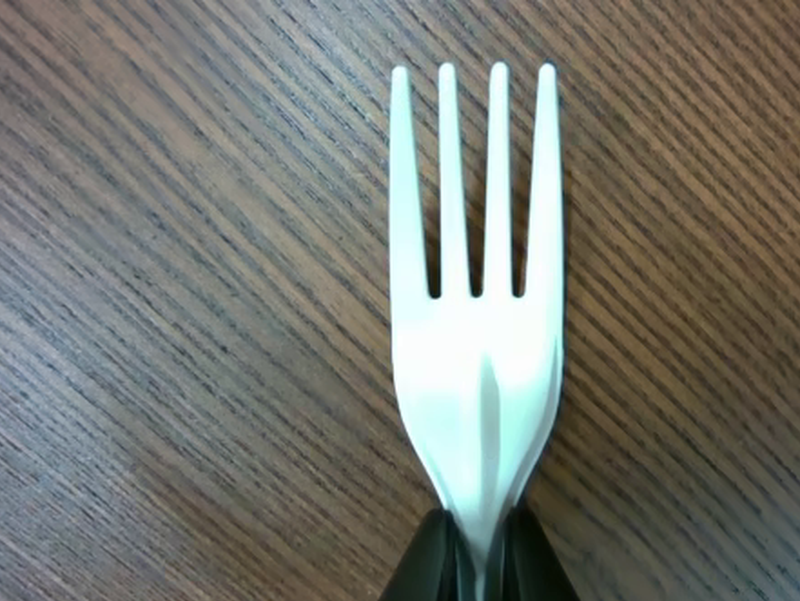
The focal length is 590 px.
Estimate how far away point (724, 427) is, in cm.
9.9
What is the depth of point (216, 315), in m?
0.095
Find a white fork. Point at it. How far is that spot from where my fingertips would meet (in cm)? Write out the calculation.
Where the fingertips would meet: at (479, 537), depth ~ 9.5 cm
White fork: at (478, 345), depth ~ 9.3 cm
Forward = object depth - fingertip depth = 9.3 - 9.5 = -0.2 cm
Right of the fingertips ~ 0.0 cm
Down from the fingertips ~ -3.1 cm
Total distance = sqrt(forward**2 + right**2 + down**2) = sqrt((-0.2)**2 + 0.0**2 + (-3.1)**2) = 3.1 cm
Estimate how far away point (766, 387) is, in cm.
9.7
